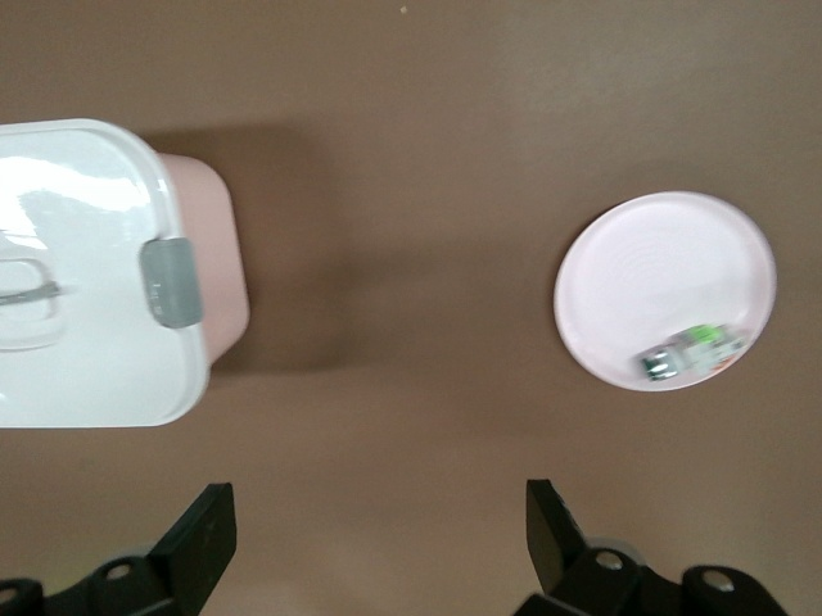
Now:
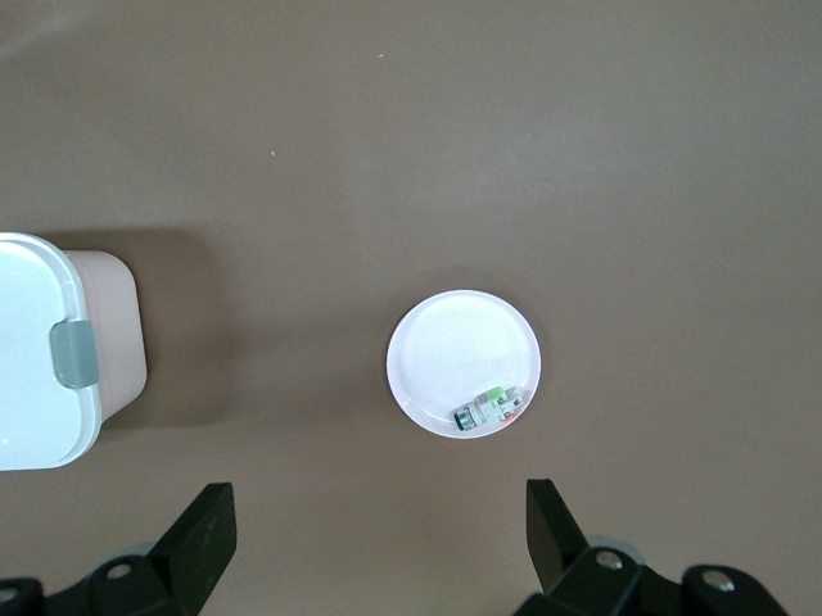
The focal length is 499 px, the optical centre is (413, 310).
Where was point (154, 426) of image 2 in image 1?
[259, 372]
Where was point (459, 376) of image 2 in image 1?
[649, 310]
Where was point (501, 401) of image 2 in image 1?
[715, 343]
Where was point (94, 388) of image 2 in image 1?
[199, 327]
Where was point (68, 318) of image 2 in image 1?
[162, 236]
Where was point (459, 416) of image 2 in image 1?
[650, 362]
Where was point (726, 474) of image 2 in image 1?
out of view
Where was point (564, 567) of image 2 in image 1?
on the gripper
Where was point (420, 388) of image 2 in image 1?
[595, 326]
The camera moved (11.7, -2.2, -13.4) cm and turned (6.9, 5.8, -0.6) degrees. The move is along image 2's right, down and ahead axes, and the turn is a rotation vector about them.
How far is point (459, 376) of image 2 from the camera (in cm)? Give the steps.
In image 1: (649, 310)
Lens distortion: small
Corrected for the turn = (649, 310) rotated by (-6.9, -5.8, 0.6) degrees = (591, 371)
Disparity in x = 591 − 459 = 132 px
Pixels from centre = 591 − 413 = 178 px
Depth = (focal length × move right − pixels from centre × move ahead) / disparity = (499 × 11.7 − 178 × (-13.4)) / 132 = (5838.3 − (-2385.2)) / 132 = 8223.5 / 132 = 62.3 cm
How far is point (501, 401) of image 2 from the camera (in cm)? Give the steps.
In image 1: (715, 343)
Lens distortion: small
Corrected for the turn = (715, 343) rotated by (-6.9, -5.8, 0.6) degrees = (653, 404)
Disparity in x = 653 − 501 = 152 px
Pixels from centre = 653 − 413 = 240 px
Depth = (focal length × move right − pixels from centre × move ahead) / disparity = (499 × 11.7 − 240 × (-13.4)) / 152 = (5838.3 − (-3216)) / 152 = 9054.3 / 152 = 59.6 cm
